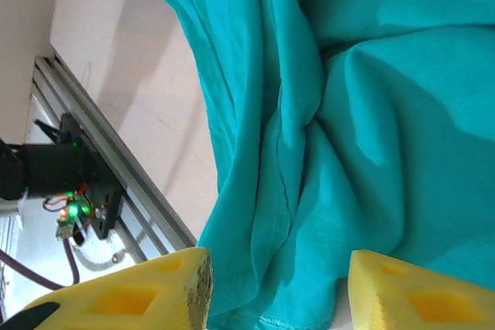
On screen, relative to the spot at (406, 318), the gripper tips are higher.
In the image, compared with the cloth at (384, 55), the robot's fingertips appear lower.
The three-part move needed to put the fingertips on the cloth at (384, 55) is 43 millimeters to the right, 35 millimeters up and 79 millimeters forward.
